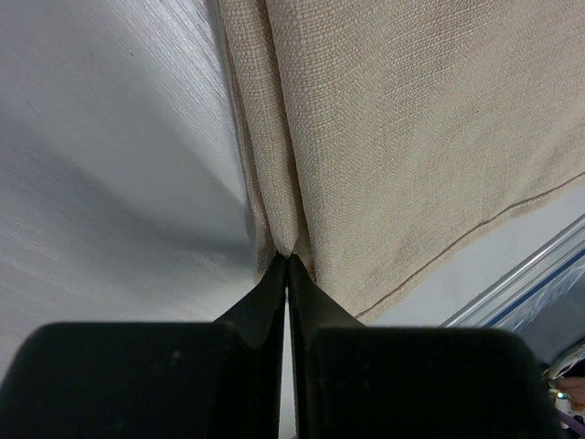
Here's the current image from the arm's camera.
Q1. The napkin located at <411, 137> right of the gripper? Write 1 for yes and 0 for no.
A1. 1

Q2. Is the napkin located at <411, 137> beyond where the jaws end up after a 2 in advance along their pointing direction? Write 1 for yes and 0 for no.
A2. 0

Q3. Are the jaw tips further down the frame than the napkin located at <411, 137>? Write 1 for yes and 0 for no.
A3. 1

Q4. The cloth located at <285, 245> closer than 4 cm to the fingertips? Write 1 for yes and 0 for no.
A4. 1

